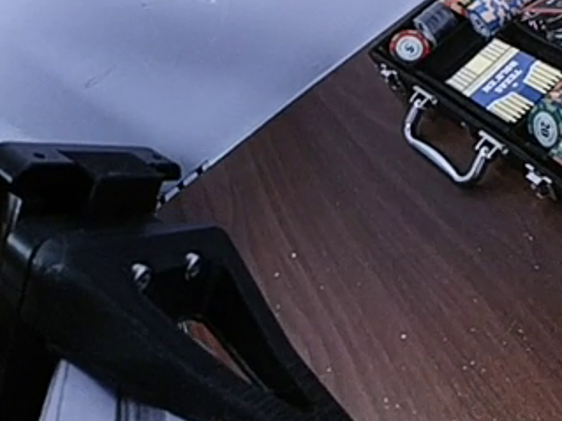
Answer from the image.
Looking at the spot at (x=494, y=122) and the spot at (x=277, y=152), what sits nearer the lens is the spot at (x=494, y=122).
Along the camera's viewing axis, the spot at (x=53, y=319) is 120 mm out.
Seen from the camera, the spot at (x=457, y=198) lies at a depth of 460 mm.
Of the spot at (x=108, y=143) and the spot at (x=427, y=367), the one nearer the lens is the spot at (x=427, y=367).
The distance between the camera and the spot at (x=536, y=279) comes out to 381 mm.
